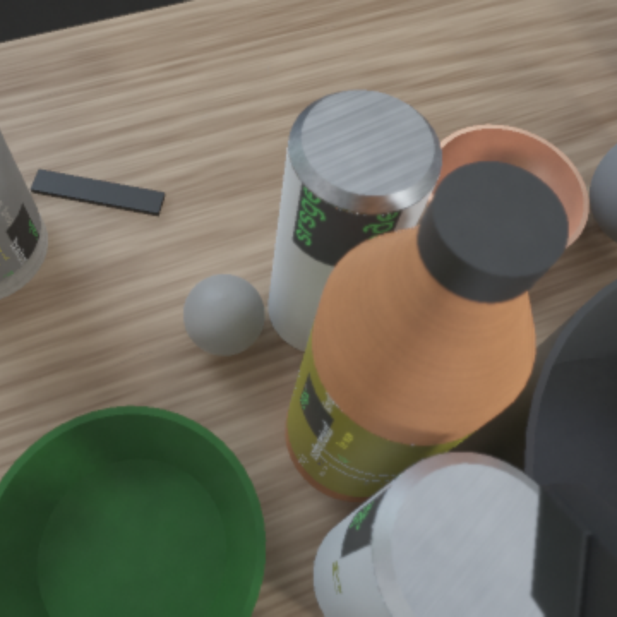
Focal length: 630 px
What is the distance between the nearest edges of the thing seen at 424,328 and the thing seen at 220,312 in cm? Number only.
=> 3
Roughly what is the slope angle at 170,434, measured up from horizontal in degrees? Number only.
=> 70
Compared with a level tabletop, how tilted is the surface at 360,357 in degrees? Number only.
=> 62
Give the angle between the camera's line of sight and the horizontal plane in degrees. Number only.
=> 64
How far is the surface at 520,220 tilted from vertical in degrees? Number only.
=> 90
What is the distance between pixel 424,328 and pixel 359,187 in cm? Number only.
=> 6
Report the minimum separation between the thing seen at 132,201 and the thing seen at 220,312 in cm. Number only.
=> 6
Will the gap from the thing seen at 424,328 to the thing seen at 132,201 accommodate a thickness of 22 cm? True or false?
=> False
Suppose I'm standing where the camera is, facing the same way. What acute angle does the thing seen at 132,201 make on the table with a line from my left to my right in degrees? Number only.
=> 9
